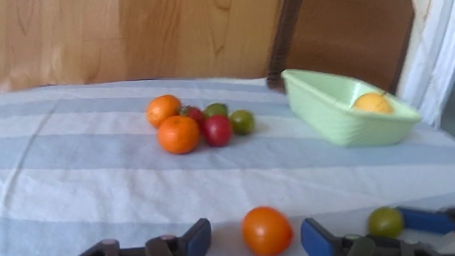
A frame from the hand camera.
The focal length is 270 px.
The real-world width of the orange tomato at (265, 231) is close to 0.029 m.
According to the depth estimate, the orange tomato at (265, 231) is 0.147 m from the camera.
